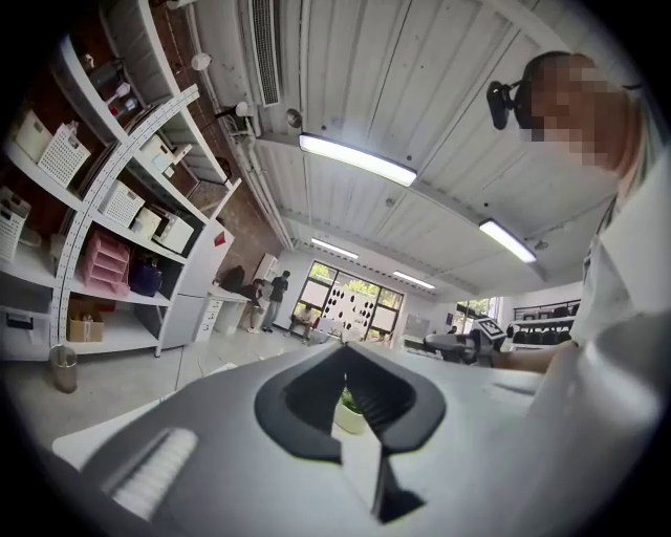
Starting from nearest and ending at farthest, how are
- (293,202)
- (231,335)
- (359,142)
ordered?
(359,142) → (231,335) → (293,202)

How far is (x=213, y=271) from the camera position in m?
1.626

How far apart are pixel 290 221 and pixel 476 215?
3.988m

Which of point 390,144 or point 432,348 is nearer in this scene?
point 432,348

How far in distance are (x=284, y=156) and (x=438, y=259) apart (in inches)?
140.17

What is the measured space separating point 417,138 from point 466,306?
252.35 inches

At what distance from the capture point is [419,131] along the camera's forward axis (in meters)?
1.168

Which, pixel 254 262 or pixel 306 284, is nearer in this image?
pixel 254 262

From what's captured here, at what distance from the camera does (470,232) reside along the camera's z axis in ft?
6.745

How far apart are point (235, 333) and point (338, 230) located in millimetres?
3109

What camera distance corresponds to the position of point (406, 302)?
16.559 feet

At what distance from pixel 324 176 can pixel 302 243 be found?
3209 millimetres

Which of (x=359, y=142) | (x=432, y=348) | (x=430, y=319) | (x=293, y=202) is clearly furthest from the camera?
(x=430, y=319)

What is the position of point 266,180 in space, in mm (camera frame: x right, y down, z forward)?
(-1401, -1716, 2731)

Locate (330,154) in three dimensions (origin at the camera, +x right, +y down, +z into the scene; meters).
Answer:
(-0.074, -1.141, 1.392)

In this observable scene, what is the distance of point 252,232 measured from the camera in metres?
3.143

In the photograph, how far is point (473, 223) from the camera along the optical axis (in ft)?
5.375

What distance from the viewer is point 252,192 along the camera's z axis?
2.600 metres

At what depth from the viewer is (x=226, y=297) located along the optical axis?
7.059ft

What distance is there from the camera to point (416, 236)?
2.769 meters

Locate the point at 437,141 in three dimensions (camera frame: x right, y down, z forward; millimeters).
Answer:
(987, -1264, 1165)

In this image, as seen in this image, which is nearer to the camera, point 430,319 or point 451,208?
point 451,208

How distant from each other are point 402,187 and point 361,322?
432.6 centimetres
